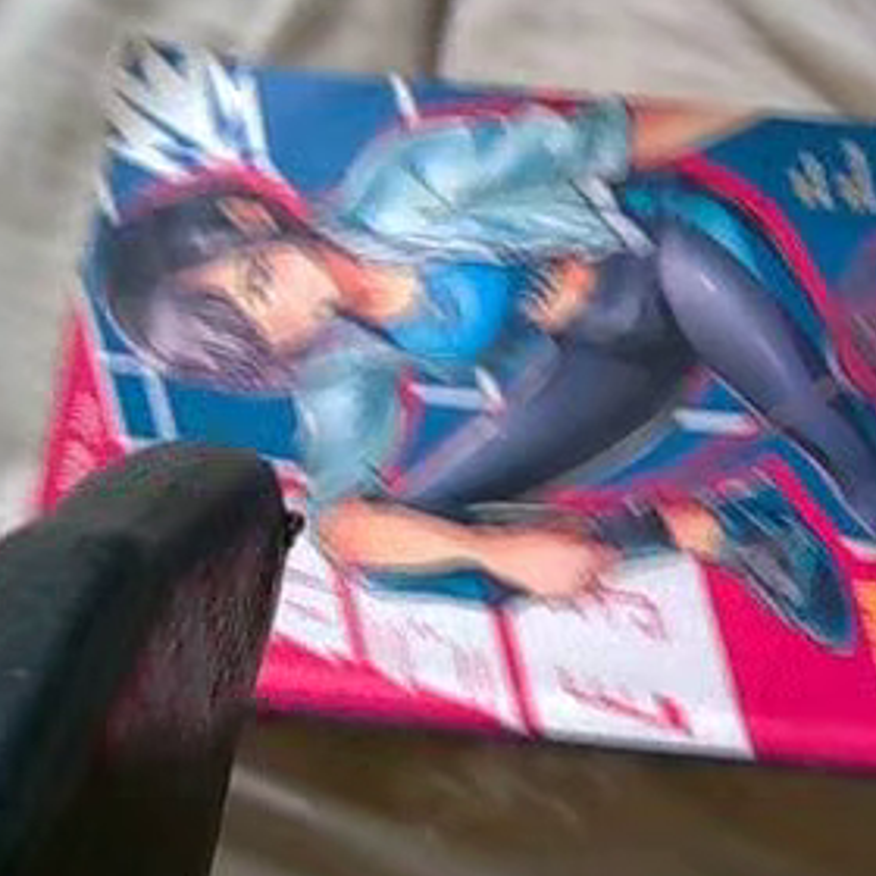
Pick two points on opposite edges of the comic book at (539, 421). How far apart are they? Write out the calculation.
True span: about 13.4 cm
Opposite edges: (507, 733), (574, 96)
Apparent span = sqrt((574 - 507)^2 + (733 - 96)^2) = 641 px
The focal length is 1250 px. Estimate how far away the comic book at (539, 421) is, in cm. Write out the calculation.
Depth = focal length * true span / apparent span = 1250 * 13.4 / 641 = 26.1 cm
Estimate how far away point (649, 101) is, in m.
0.268
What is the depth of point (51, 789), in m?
0.060
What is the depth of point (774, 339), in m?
0.257
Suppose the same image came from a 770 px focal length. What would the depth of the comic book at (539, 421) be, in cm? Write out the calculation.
Depth = focal length * true span / apparent span = 770 * 13.4 / 641 = 16.1 cm
